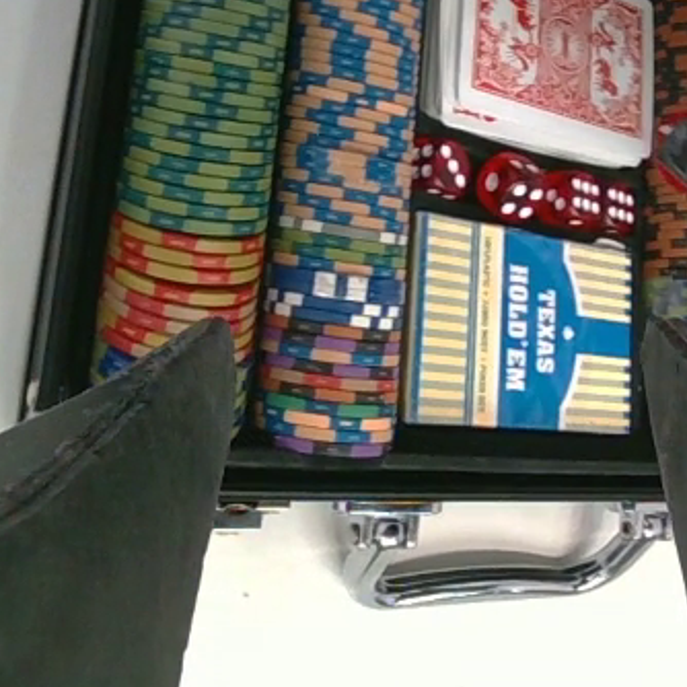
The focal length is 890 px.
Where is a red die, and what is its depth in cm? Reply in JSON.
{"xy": [507, 186], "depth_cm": 29.6}
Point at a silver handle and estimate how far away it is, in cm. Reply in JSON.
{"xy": [472, 576], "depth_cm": 28.7}
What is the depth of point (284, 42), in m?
0.246
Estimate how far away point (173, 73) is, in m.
0.224
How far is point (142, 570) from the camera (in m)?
0.104
